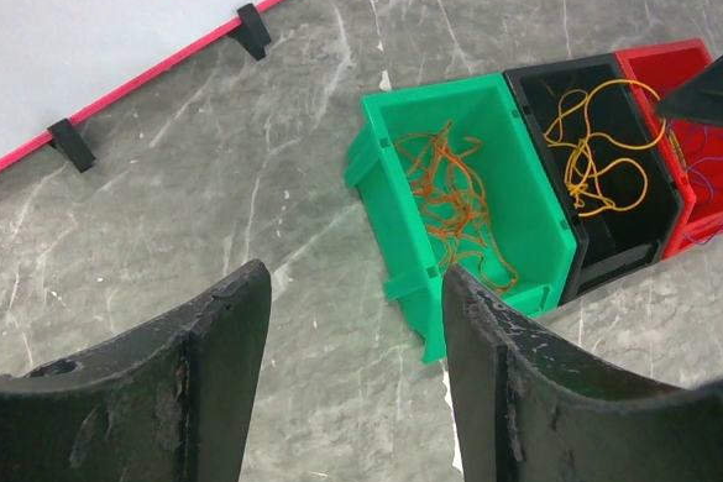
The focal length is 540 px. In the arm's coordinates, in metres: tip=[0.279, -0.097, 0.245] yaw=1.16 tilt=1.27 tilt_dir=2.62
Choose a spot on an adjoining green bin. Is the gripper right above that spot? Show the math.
Adjoining green bin: pixel (471, 103)
Where the gripper would land: (250, 349)
Gap right in the image ≈ 0.137 m
Gap up in the image ≈ 0.179 m
Image right, in the arm's axes = (cos(yaw), sin(yaw)) = (cos(1.16), sin(1.16)) = (0.399, 0.917)
Image up, in the arm's axes = (-sin(yaw), cos(yaw)) = (-0.917, 0.399)
Move = gap right * image right + gap up * image up = 0.137 * (0.399, 0.917) + 0.179 * (-0.917, 0.399) = (-0.109, 0.197) m
New position = tip + move = (0.279, -0.097) + (-0.109, 0.197) = (0.170, 0.100) m
Distance to move = sqrt((-0.109)^2 + 0.197^2) = 0.225 m
Lined up (within 0.02 m)? 0.225 >= 0.02, so no
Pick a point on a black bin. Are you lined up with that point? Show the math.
Black bin: pixel (623, 236)
Where the gripper would land: (250, 349)
Gap right in the image ≈ 0.313 m
Gap up in the image ≈ 0.108 m
Image right, in the arm's axes = (cos(yaw), sin(yaw)) = (cos(1.16), sin(1.16)) = (0.399, 0.917)
Image up, in the arm's axes = (-sin(yaw), cos(yaw)) = (-0.917, 0.399)
Move = gap right * image right + gap up * image up = 0.313 * (0.399, 0.917) + 0.108 * (-0.917, 0.399) = (0.026, 0.330) m
New position = tip + move = (0.279, -0.097) + (0.026, 0.330) = (0.305, 0.233) m
Distance to move = sqrt(0.026^2 + 0.330^2) = 0.331 m
Lined up (within 0.02 m)? 0.331 >= 0.02, so no
